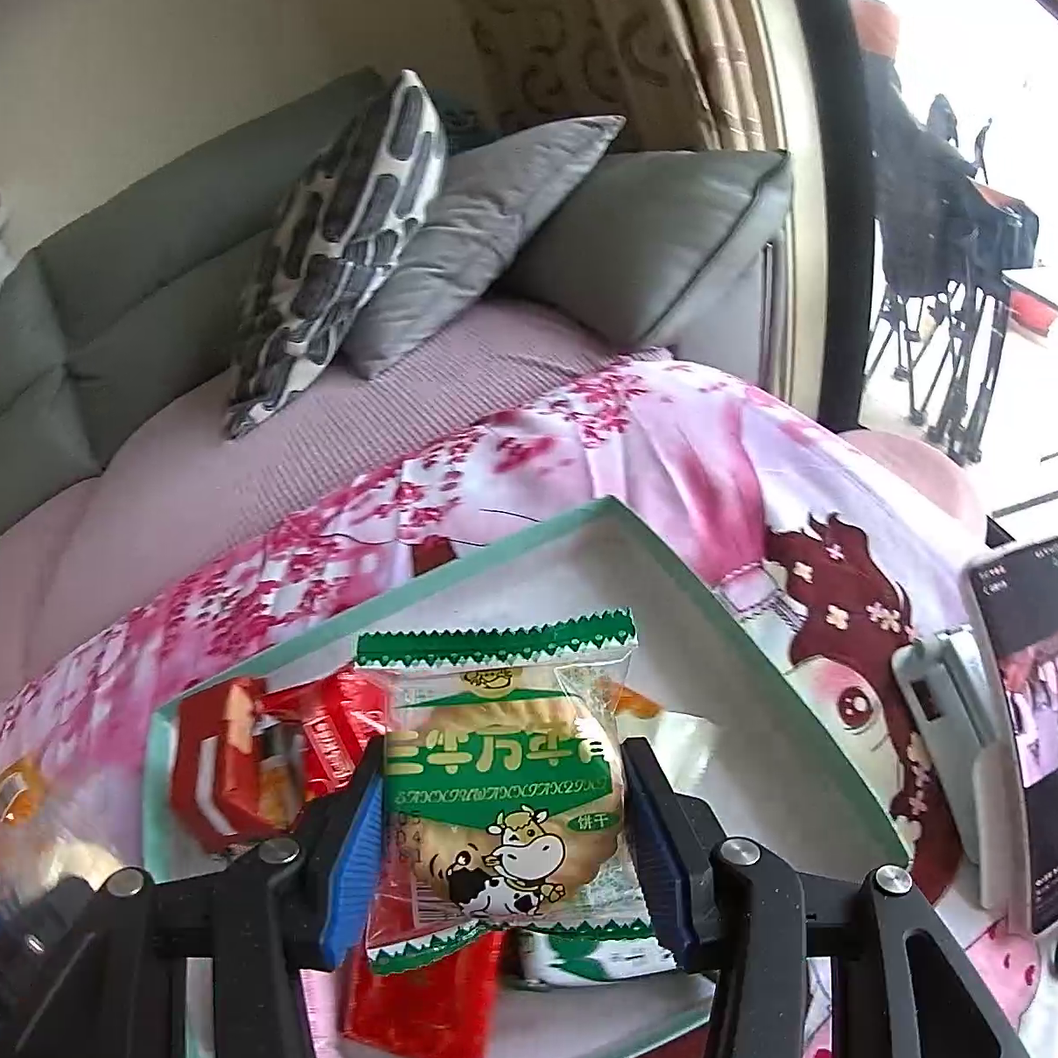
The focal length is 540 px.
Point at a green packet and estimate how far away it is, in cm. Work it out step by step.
Position in the image: (504, 769)
Edge pixels: (385, 794), (623, 784)
Size in pixels = sqrt((623 - 385)^2 + (794 - 784)^2) = 238 px
Physical size: about 4.6 cm
Distance = focal length * physical size / size in pixels = 540 * 4.6 / 238 = 10.4 cm
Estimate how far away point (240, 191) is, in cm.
66.2
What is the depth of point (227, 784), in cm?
18.9
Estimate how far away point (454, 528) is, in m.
0.339
